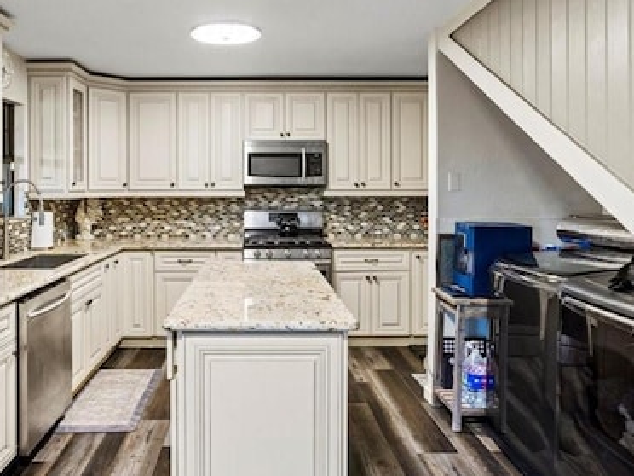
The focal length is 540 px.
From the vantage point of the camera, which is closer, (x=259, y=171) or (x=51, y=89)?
(x=51, y=89)

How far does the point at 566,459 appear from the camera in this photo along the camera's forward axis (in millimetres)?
2360

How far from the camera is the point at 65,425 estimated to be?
2.94 m

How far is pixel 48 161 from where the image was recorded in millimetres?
3772

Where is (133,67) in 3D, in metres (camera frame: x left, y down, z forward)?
(1.47, -1.37, 4.10)

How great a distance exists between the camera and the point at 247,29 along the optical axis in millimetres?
3028

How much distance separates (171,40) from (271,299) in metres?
2.10

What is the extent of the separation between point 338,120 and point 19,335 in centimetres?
321

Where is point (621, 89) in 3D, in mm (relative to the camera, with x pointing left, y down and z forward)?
(-953, -476, 1813)

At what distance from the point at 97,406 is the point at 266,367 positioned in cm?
184

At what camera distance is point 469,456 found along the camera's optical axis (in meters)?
2.88

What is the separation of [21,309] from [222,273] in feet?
3.21

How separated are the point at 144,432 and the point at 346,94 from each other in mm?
3183

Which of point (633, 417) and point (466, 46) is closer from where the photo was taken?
point (633, 417)

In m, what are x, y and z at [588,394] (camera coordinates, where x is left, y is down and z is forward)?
(-1.00, 0.58, 2.21)

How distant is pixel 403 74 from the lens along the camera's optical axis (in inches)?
183

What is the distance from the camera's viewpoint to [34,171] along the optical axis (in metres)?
3.67

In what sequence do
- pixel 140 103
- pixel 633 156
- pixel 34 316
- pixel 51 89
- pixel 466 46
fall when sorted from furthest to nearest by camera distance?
pixel 140 103 > pixel 51 89 > pixel 466 46 > pixel 34 316 > pixel 633 156

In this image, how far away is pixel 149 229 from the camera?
4927mm

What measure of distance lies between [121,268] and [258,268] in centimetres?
182

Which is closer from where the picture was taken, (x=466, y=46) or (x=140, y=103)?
(x=466, y=46)

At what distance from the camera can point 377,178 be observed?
4848mm

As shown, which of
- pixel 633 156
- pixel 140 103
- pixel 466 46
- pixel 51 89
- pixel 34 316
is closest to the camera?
pixel 633 156
